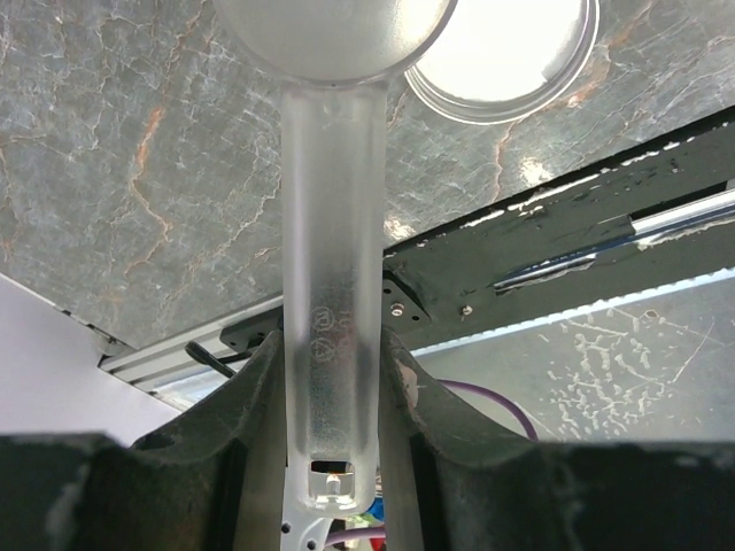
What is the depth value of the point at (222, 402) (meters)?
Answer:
0.090
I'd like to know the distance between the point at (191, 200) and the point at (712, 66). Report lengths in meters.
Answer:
0.304
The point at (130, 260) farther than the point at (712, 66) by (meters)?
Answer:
0.168
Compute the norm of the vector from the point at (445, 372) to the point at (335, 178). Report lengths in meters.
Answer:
0.399
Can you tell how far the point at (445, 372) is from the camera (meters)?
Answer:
0.486
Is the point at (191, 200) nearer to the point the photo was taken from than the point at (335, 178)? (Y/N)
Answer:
N
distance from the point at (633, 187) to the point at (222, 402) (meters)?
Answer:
0.281
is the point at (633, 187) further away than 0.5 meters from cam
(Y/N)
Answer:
N
